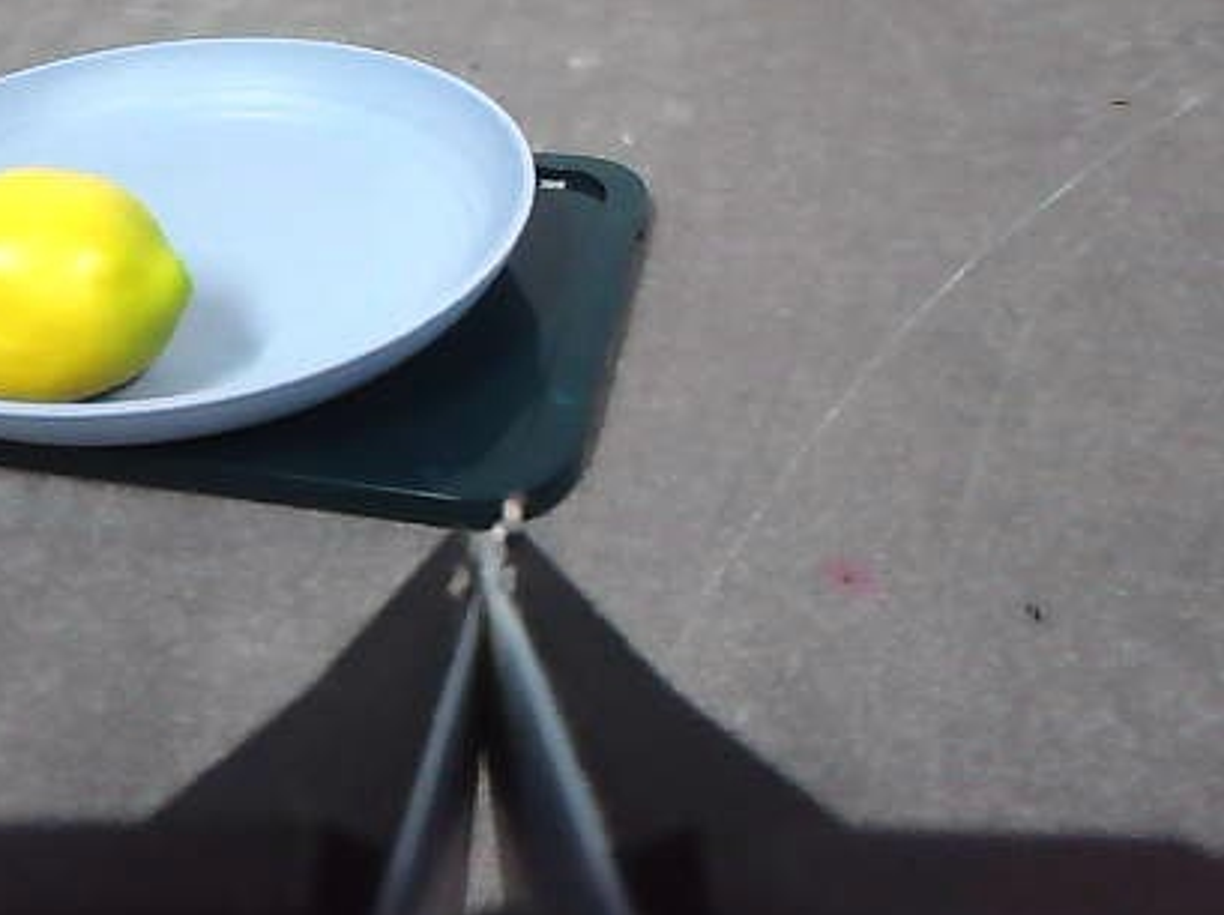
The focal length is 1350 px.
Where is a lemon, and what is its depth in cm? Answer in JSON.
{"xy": [31, 285], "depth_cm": 29.7}
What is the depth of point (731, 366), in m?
0.350
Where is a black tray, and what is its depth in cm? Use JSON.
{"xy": [492, 414], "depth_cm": 32.7}
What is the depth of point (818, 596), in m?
0.285
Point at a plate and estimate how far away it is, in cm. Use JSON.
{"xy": [336, 189], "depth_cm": 40.5}
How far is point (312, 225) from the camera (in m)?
0.393
